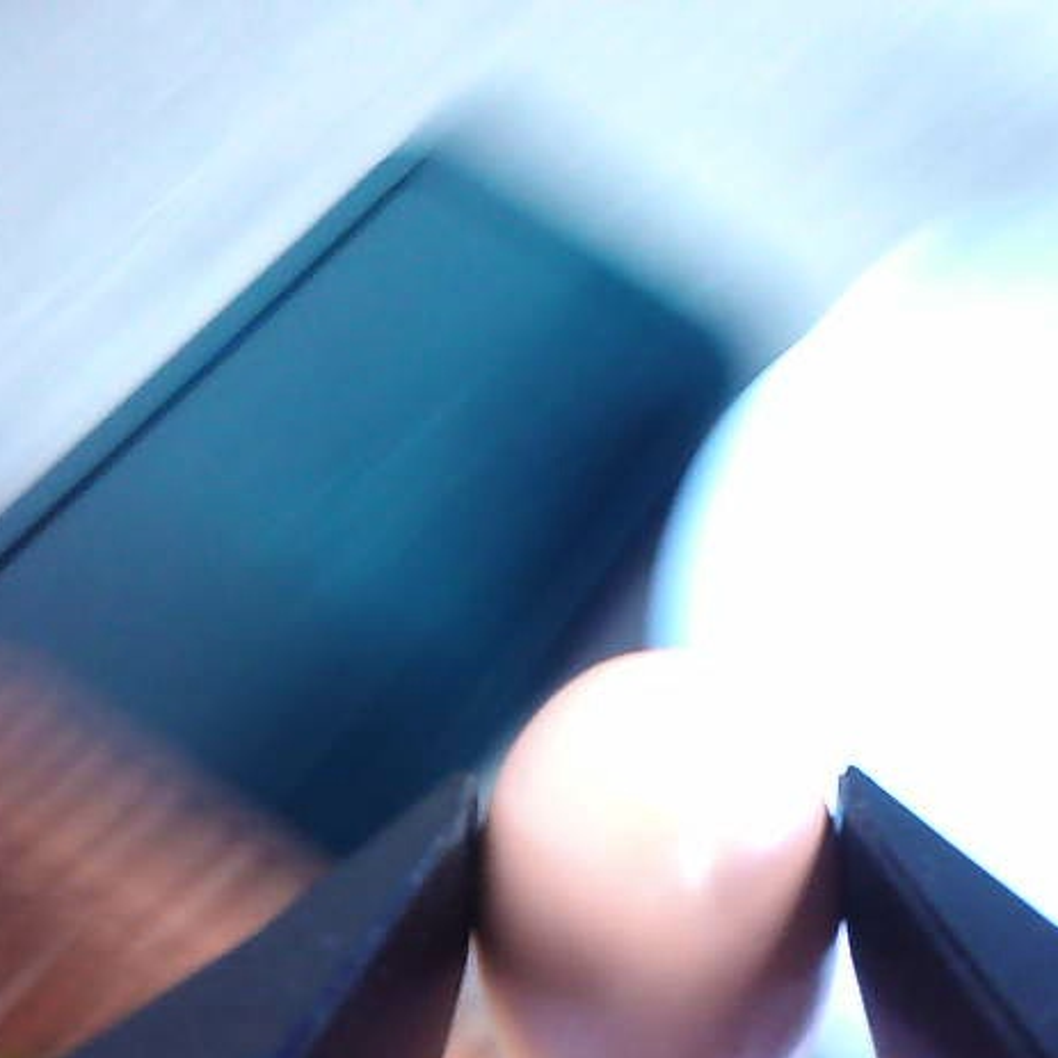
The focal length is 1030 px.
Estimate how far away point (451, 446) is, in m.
0.36
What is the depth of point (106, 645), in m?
0.31
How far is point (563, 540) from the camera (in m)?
0.35
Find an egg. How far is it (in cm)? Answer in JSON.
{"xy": [659, 892], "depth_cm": 9.2}
